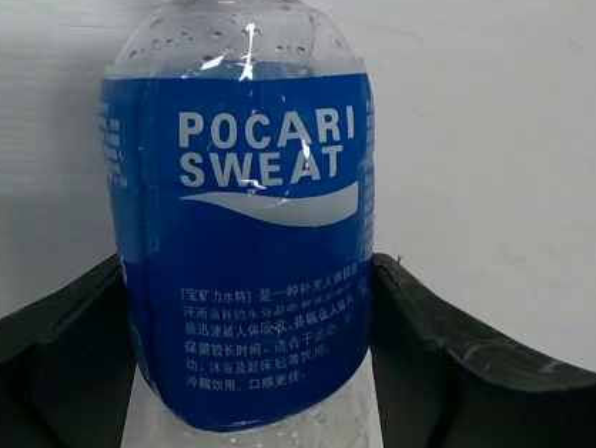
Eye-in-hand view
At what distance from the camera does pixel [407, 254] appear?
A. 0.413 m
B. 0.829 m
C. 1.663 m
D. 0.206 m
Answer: D
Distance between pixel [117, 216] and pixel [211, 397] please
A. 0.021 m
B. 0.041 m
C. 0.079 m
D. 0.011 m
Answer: B
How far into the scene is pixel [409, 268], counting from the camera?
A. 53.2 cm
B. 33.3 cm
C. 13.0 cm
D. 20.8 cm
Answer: D
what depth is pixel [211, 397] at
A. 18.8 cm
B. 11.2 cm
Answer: B
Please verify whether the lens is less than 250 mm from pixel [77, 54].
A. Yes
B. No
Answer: A
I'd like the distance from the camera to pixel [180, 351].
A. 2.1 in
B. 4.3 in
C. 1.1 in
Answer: B
